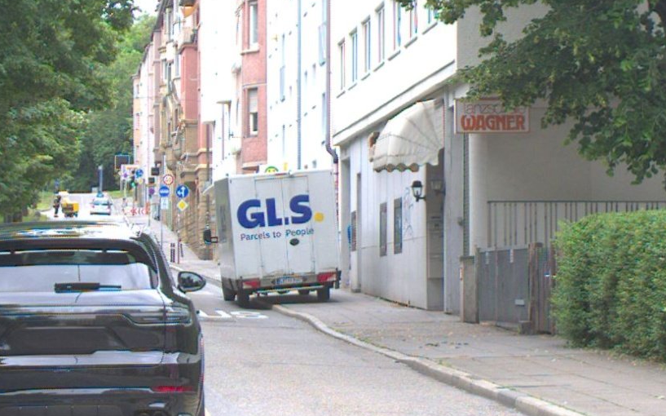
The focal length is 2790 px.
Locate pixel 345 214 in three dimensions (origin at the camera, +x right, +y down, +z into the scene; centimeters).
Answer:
(25, 15, 5797)

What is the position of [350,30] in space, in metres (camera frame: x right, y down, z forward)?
(0.48, -4.76, 75.47)

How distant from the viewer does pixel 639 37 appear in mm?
39778

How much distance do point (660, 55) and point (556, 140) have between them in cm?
965

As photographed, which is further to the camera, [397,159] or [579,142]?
[397,159]

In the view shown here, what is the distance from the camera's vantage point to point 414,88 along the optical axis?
57.1m

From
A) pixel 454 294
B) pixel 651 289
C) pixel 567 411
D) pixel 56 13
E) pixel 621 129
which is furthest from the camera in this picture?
pixel 454 294

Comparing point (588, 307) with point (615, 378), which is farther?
point (588, 307)

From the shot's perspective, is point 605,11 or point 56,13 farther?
point 56,13

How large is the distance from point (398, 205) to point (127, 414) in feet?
141

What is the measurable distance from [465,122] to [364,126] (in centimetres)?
1872

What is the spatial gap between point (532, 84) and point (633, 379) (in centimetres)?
1072

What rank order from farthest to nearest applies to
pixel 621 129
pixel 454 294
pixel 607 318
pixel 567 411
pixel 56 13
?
pixel 454 294 → pixel 56 13 → pixel 621 129 → pixel 607 318 → pixel 567 411

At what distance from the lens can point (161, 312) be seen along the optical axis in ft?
58.9

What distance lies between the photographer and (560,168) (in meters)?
49.3

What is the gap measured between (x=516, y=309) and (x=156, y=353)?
91.4ft

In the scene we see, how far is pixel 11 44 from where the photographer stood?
48.3m

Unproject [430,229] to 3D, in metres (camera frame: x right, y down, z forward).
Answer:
(1.93, 0.43, 55.15)

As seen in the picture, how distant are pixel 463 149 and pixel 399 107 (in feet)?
34.8

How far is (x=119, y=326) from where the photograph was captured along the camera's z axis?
709 inches

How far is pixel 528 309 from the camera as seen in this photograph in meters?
44.5

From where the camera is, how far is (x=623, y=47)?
39512 millimetres

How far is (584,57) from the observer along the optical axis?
132 ft
